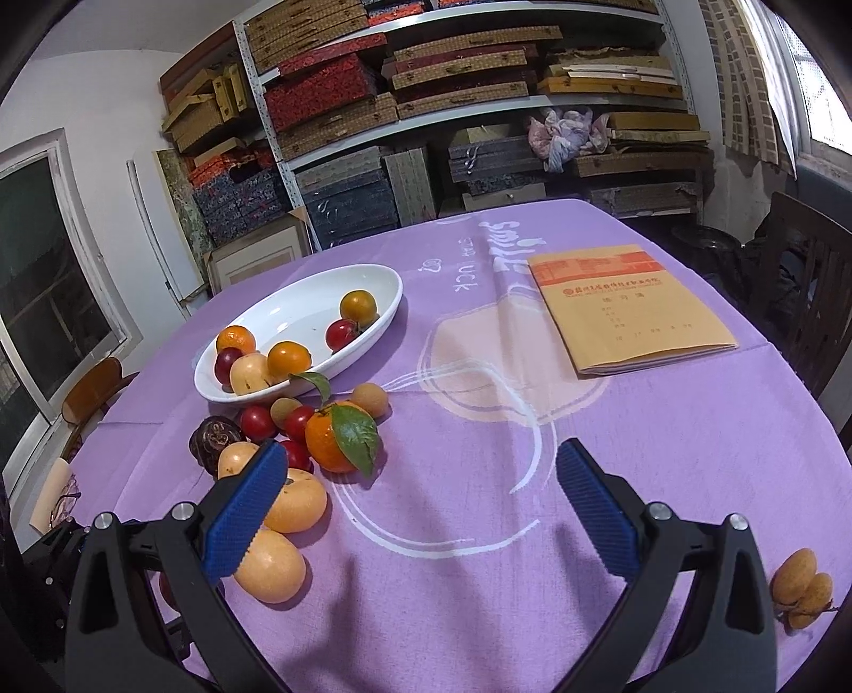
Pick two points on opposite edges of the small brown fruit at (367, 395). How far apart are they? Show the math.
Real size ≈ 2.7 cm
Opposite edges: (356, 387), (387, 410)
Apparent size = √((387 − 356)² + (410 − 387)²) = 39 px
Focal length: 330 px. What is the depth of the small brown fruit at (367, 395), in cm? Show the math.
Distance = focal length × real size ÷ apparent size = 330 × 2.7 ÷ 39 = 22.8 cm
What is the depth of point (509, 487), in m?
0.160
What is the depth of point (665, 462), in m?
0.137
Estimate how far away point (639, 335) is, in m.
0.209
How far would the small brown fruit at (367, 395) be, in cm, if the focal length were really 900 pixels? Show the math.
Distance = focal length × real size ÷ apparent size = 900 × 2.7 ÷ 39 = 62.3 cm
